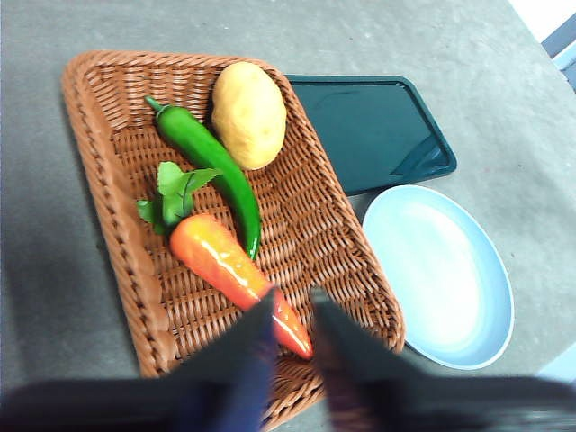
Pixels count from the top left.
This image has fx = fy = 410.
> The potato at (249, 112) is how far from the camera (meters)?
about 0.336 meters
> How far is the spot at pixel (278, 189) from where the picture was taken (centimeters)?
about 39.0 centimeters
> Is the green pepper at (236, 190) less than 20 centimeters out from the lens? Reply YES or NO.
NO
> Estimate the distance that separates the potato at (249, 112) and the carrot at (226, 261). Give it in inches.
about 5.0 inches
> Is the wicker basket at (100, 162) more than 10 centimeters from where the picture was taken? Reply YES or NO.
YES
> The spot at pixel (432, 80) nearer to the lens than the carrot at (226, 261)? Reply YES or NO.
NO
